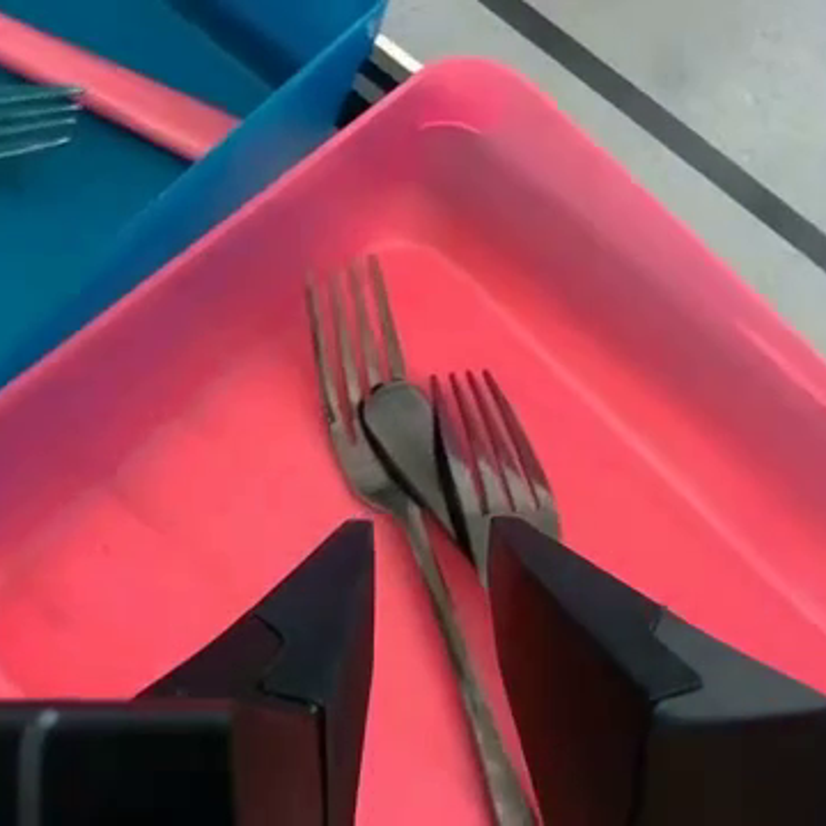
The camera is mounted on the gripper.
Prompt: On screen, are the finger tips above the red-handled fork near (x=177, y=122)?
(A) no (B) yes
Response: (A)

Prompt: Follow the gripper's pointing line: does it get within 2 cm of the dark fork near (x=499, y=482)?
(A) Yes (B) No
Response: (B)

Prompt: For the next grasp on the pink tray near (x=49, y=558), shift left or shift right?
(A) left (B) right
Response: (A)

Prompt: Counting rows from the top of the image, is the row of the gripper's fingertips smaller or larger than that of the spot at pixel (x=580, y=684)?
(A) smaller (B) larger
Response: (A)

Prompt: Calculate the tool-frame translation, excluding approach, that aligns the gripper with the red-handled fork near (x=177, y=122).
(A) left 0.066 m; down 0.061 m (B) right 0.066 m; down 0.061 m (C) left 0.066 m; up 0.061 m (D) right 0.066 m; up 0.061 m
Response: (C)

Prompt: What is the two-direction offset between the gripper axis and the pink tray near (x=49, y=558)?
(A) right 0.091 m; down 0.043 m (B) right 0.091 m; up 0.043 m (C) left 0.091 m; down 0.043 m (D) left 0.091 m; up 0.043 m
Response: (C)

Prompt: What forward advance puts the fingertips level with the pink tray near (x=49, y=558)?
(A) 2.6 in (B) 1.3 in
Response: (A)

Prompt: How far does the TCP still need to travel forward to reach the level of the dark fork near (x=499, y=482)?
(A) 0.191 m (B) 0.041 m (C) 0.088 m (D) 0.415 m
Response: (C)

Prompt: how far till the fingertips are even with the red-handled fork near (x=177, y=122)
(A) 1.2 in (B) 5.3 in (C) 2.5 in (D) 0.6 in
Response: (B)

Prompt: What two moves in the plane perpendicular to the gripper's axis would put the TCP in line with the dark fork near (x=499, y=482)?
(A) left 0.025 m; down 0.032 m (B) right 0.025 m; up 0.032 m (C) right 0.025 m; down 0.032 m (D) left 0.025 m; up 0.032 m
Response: (C)

